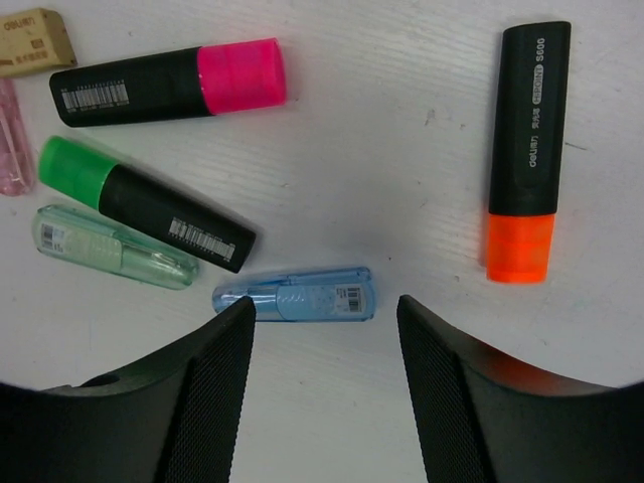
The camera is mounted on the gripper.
Which direction, left or right, aligns the end effector with the blue clip @ <294, 298>?
A: left
B: right

A

Looking at the gripper, is the orange highlighter @ <527, 151> off to its left or its right?
A: left
B: right

B

Determine the left-right offset of the small beige eraser @ <35, 40> from the fingertips.
A: 12.4 centimeters to the left
B: 12.4 centimeters to the right

A

From the camera, how far is the orange highlighter @ <527, 151>?
A: 9.8 centimeters
B: 15.6 centimeters
C: 6.2 centimeters
D: 3.9 centimeters

B

How much further along its pointing direction must the tool tip go to reach the level of the small beige eraser @ <35, 40>?
A: 9.2 centimeters
B: 29.1 centimeters
C: 16.3 centimeters

A

State the lateral offset of the pink highlighter @ <169, 84> with respect to the gripper tips.
A: 6.5 centimeters to the left
B: 6.5 centimeters to the right

A

